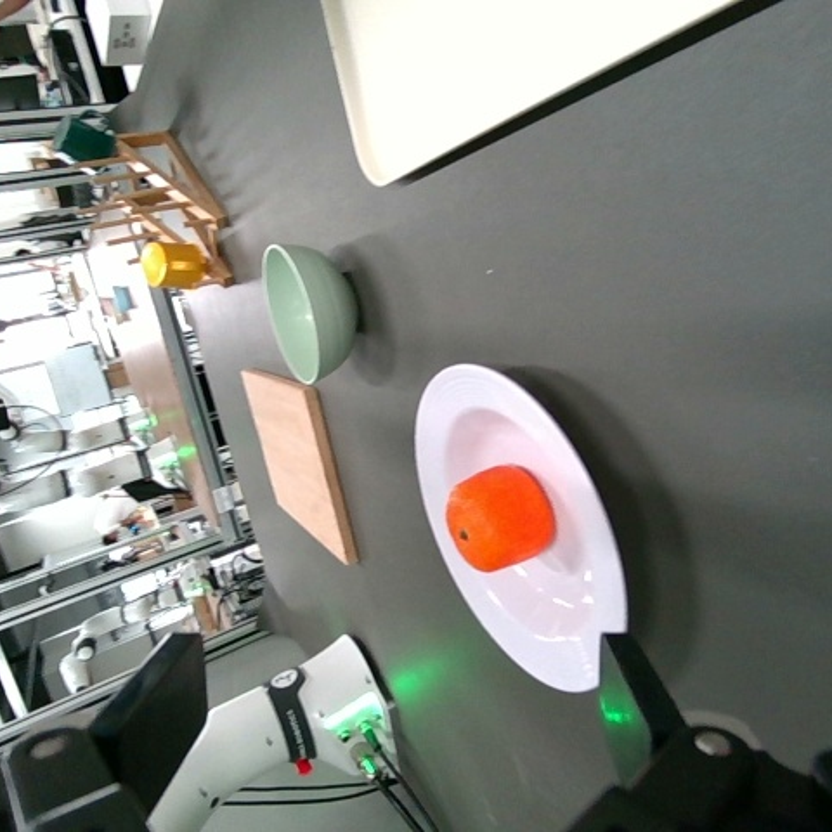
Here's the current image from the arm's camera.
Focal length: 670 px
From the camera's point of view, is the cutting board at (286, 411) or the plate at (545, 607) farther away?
Probably the cutting board.
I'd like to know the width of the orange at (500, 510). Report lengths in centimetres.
About 6.4 centimetres across.
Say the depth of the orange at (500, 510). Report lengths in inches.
Roughly 16.3 inches from the viewpoint.
